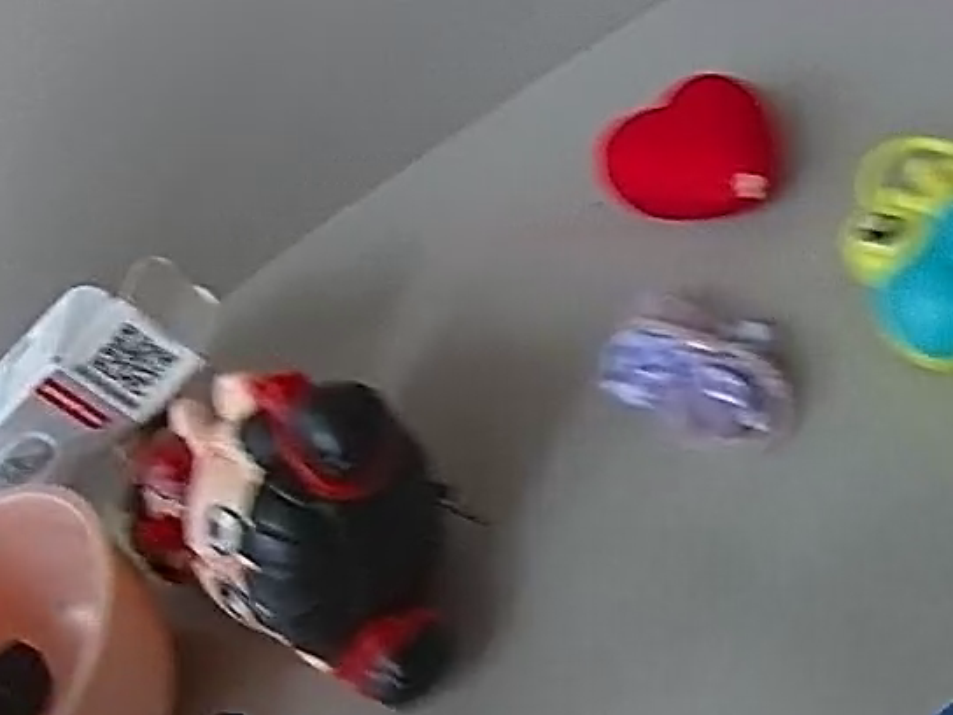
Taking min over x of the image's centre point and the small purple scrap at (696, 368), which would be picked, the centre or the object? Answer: the centre
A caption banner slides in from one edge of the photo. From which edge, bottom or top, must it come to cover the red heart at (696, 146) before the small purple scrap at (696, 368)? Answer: top
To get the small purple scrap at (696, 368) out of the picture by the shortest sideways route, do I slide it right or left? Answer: right
